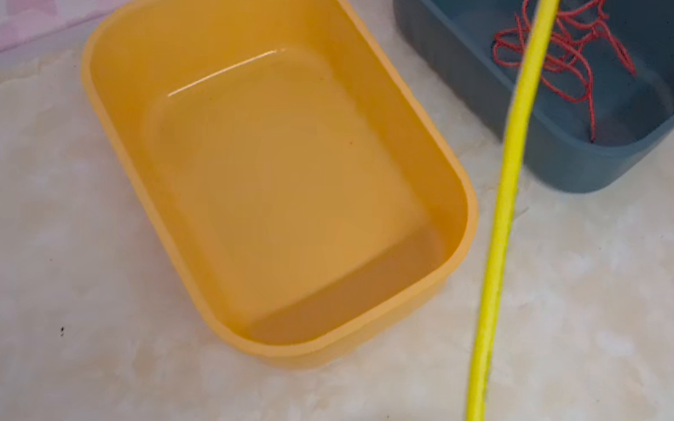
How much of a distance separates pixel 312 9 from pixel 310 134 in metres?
0.077

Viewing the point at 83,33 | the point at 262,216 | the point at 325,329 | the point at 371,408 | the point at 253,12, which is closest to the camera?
the point at 371,408

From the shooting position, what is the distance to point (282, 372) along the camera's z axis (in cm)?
35.5

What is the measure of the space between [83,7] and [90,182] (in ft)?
0.511

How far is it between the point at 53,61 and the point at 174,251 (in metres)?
0.226

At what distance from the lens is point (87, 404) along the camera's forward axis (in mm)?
358

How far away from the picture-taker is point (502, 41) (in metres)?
0.459

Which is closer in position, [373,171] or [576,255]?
[576,255]

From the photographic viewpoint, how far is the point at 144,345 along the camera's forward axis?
37.3 cm

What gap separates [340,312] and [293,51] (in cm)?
19.5

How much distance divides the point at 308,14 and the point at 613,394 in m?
0.319

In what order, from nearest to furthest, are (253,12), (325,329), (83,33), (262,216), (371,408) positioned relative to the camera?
1. (371,408)
2. (325,329)
3. (262,216)
4. (253,12)
5. (83,33)

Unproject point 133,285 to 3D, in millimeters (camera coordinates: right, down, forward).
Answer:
(-123, 48, 393)

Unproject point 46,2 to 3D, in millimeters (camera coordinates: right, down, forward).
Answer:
(-202, -134, 507)

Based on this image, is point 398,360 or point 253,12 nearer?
point 398,360

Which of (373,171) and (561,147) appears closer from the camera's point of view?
(561,147)

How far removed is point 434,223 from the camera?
38.3 centimetres

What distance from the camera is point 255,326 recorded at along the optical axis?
0.367 m

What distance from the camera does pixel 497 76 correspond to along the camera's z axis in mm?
369

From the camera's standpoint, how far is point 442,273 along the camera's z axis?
30.7 cm

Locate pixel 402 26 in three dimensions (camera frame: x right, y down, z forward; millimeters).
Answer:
(54, -126, 463)

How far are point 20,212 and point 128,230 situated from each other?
0.068 m

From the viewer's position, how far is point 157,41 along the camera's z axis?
428 millimetres
